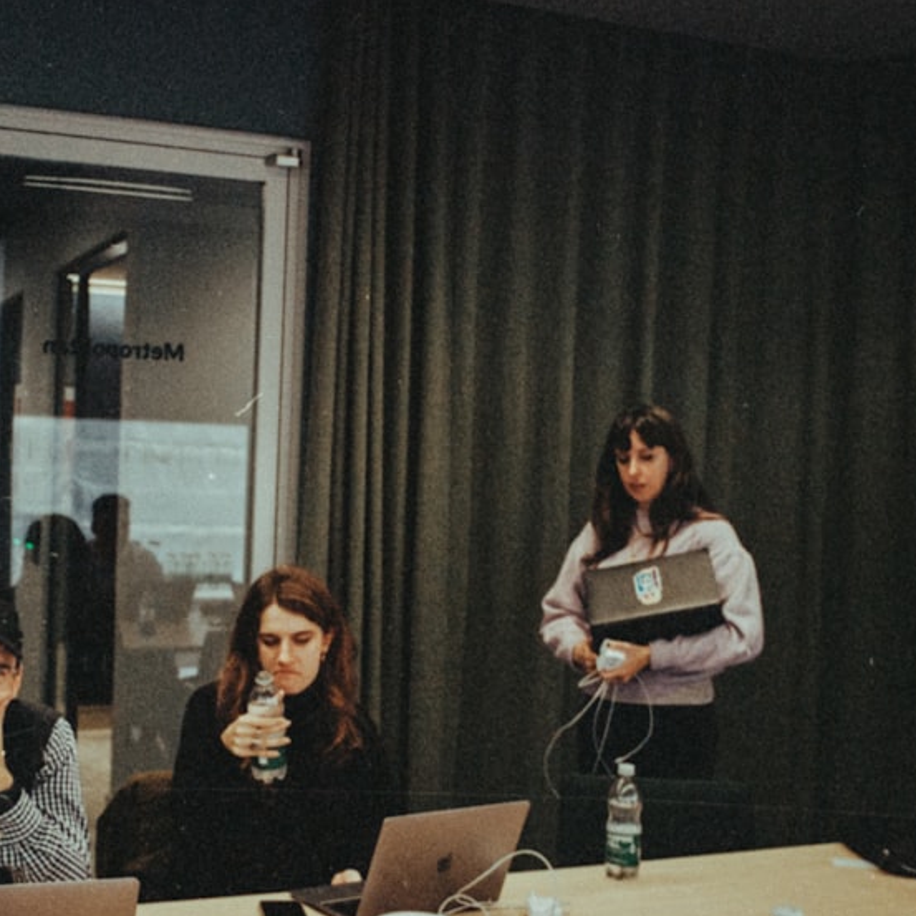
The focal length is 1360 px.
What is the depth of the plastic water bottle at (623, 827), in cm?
246.3
